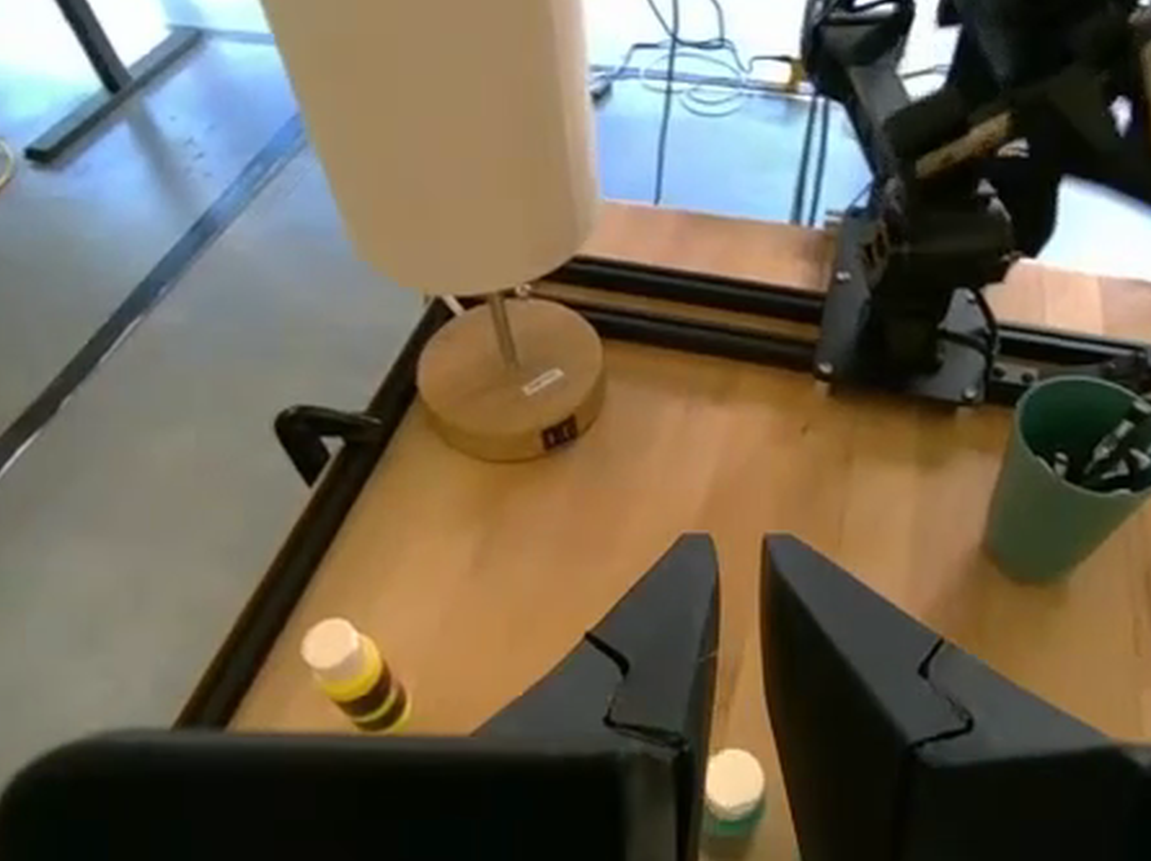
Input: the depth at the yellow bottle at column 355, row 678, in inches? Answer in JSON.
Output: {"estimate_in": 17.0}
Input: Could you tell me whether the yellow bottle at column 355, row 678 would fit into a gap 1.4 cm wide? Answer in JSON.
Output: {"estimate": false}
